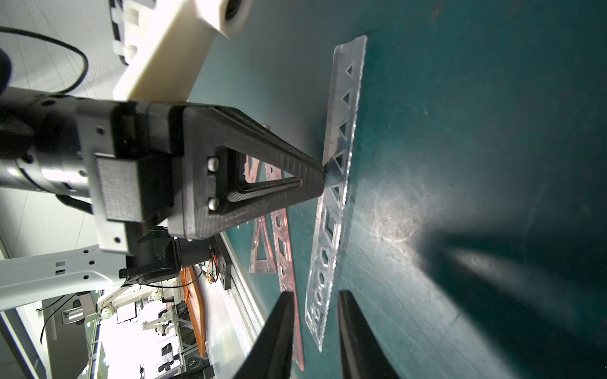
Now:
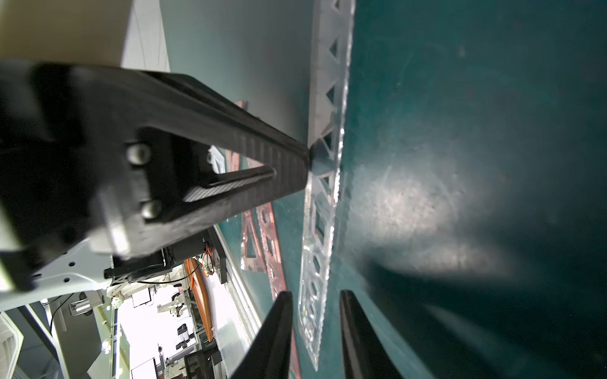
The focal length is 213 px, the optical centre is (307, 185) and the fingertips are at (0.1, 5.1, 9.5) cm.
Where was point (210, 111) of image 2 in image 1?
[261, 137]
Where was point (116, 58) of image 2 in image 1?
[185, 95]
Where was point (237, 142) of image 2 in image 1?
[278, 159]
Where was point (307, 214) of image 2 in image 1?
[319, 217]
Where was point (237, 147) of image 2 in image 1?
[277, 163]
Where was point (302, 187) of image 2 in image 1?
[319, 194]
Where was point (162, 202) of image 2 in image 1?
[220, 199]
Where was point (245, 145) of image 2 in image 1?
[283, 161]
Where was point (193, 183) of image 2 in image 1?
[233, 189]
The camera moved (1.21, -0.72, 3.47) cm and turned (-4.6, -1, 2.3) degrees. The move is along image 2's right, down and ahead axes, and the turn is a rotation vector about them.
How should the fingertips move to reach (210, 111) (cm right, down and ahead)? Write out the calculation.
Match in image 1: (261, 137)
Lens distortion: small
With the camera's turn undone = (261, 137) rotated by (4.6, 1, -2.3) degrees = (262, 121)
Shift in x = 262 - 210 = 52 px
Pixels from centre = 262 - 307 = -45 px
Depth = (focal length * move right - pixels from centre * move ahead) / shift = (213 * 1.21 - (-45) * 3.47) / 52 = (257.73 - (-156.15)) / 52 = 413.88 / 52 = 8.0 cm
Right of the camera ~ -3.7 cm
Down from the camera ~ -2.6 cm
From the fingertips = (right, down, depth) - fingertips = (-3.7, -2.6, 8.0) - (0.1, 5.1, 9.5) = (-3.8, -7.7, -1.5) cm
Between the fingers? no
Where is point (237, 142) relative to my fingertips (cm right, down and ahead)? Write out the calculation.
Match in image 1: (278, 159)
Lens distortion: small
With the camera's turn undone = (278, 159) rotated by (4.6, 1, -2.3) degrees = (280, 143)
Shift in x = 280 - 237 = 43 px
Pixels from centre = 280 - 307 = -27 px
Depth = (focal length * move right - pixels from centre * move ahead) / shift = (213 * 1.21 - (-27) * 3.47) / 43 = (257.73 - (-93.69)) / 43 = 351.42 / 43 = 8.2 cm
Right of the camera = (x - centre x) * depth / focal length = (237 - 307) * 8.2 / 213 = -2.7 cm
Down from the camera = (y - centre y) * depth / focal length = (142 - 185) * 8.2 / 213 = -1.7 cm
From the fingertips = (right, down, depth) - fingertips = (-2.7, -1.7, 8.2) - (0.1, 5.1, 9.5) = (-2.8, -6.8, -1.3) cm
Between the fingers? no
